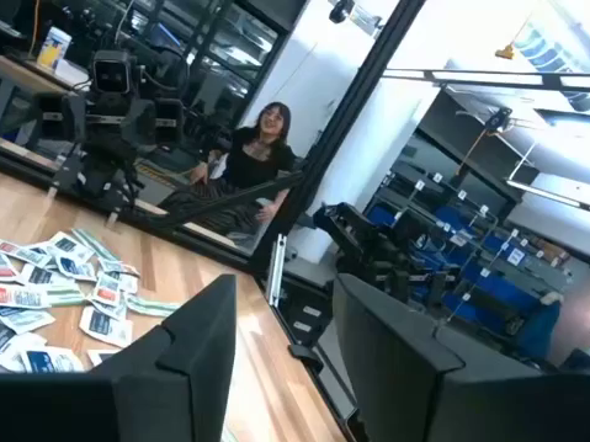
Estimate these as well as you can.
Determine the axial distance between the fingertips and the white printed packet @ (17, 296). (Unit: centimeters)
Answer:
Approximately 25.1 cm.
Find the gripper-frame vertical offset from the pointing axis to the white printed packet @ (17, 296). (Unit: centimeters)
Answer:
It's 14.6 cm down.
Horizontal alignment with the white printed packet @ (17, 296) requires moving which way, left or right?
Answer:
Hmm, left.
